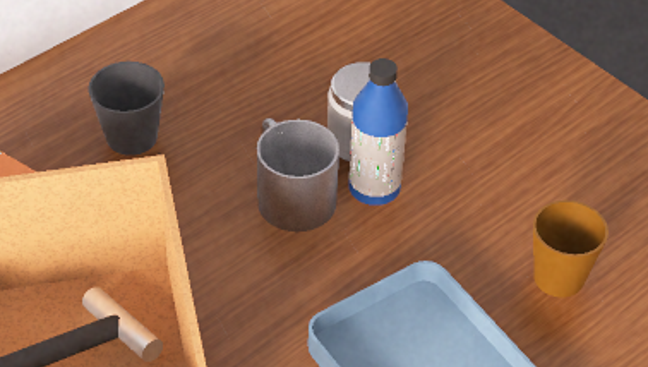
Behind the cup @ <566, 235>, at a greater camera distance, sits pixel <280, 4>, by thirty-two centimetres.
Relative to the camera, the mug @ <297, 158> sits at a depth of one hundred sixty-four centimetres.
The segment joining the mug @ <297, 158> and the cup @ <566, 235> has a length of thirty-two centimetres.
In this image, the depth of pixel <14, 299> is roughly one hundred fifty-two centimetres.
Checking pixel <504, 88> against pixel <45, 259>, the farther from the camera turns out to be pixel <504, 88>.
Pixel <141, 266> lies at roughly one hundred fifty-five centimetres from the camera.
Pixel <631, 210> lies at a distance from pixel <45, 259> of about sixty-seven centimetres.
